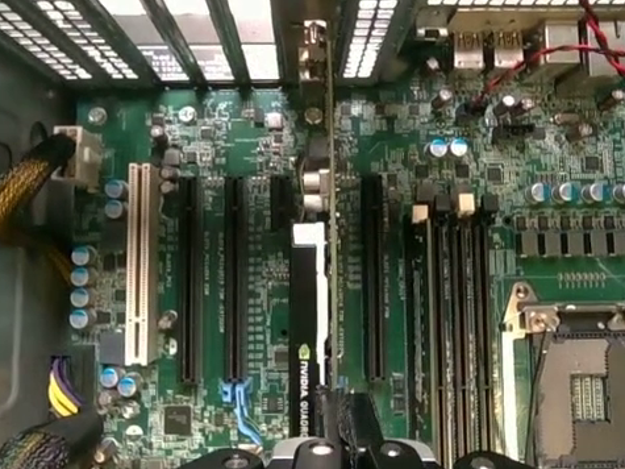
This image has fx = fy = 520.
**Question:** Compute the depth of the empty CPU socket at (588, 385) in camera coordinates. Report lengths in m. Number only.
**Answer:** 0.233

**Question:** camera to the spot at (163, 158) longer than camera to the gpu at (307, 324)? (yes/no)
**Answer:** yes

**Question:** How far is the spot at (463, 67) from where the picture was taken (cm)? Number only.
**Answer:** 22.5

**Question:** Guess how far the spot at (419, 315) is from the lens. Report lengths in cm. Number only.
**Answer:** 23.4

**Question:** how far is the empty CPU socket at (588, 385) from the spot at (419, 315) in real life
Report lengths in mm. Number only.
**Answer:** 81

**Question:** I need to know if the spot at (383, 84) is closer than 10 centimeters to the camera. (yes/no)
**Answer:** no

